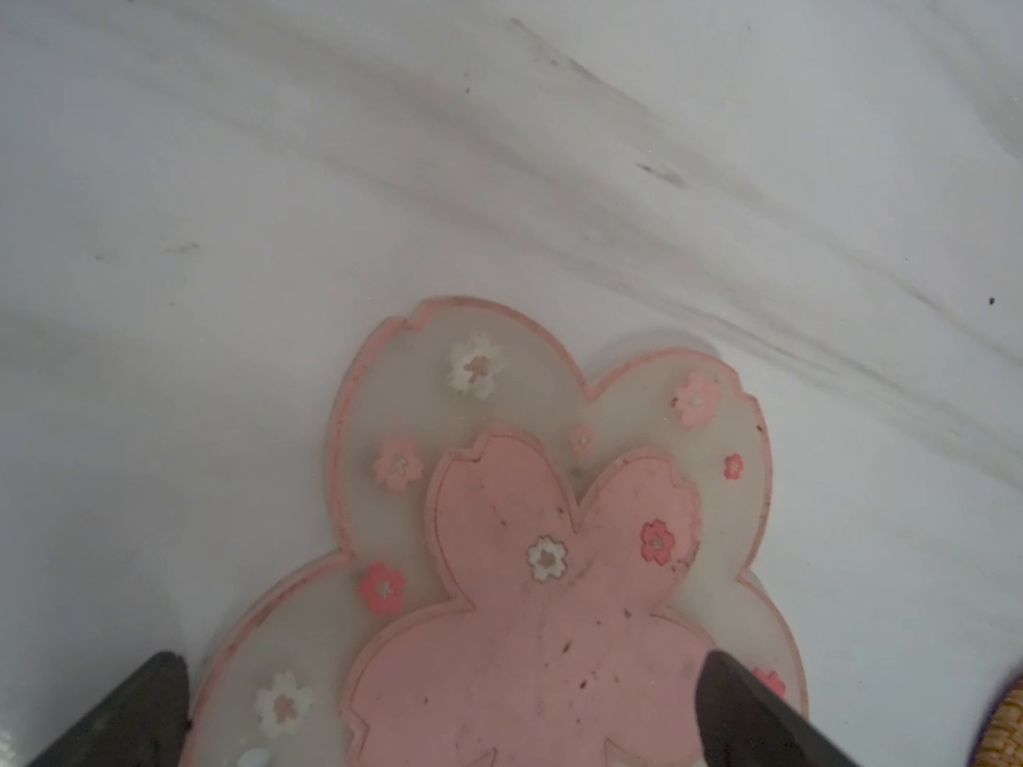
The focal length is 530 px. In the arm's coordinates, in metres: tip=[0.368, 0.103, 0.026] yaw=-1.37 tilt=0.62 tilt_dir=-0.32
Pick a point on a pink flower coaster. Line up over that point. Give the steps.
Pink flower coaster: at (442, 707)
Going straight down, the gripper lands at: (406, 646)
Error right in the image ~ 0.009 m
Error up in the image ~ -0.013 m
Image right, in the arm's axes = (cos(yaw), sin(yaw)) = (cos(-1.37), sin(-1.37)) = (0.199, -0.980)
Image up, in the arm's axes = (-sin(yaw), cos(yaw)) = (0.980, 0.199)
Move = error right * image right + error up * image up = 0.009 * (0.199, -0.980) + (-0.013) * (0.980, 0.199) = (-0.011, -0.011) m
New position = tip + move = (0.368, 0.103) + (-0.011, -0.011) = (0.357, 0.092) m
Distance to move = sqrt((-0.011)**2 + (-0.011)**2) = 0.016 m
Lined up before the move (within 0.02 m)? 0.016 < 0.02, so yes
